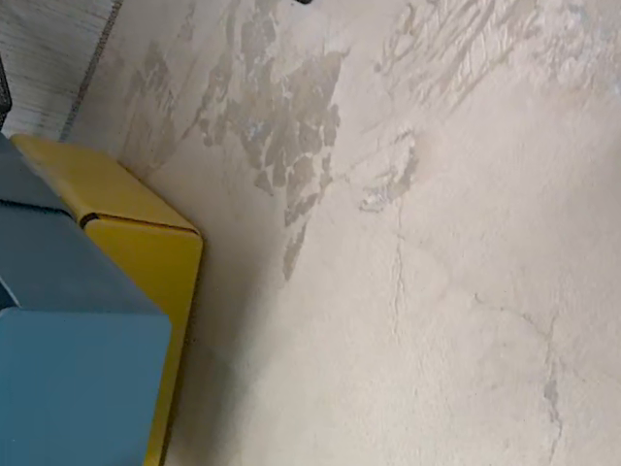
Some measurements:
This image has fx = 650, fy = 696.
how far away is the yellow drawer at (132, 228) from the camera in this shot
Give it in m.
0.441 m

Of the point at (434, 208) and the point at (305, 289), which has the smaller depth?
the point at (434, 208)

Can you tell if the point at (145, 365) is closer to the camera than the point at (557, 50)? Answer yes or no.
no

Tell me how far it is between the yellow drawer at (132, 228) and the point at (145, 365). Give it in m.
0.129 m

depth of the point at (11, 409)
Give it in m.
0.303 m

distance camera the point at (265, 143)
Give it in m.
0.419 m

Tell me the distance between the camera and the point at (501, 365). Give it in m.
0.244 m

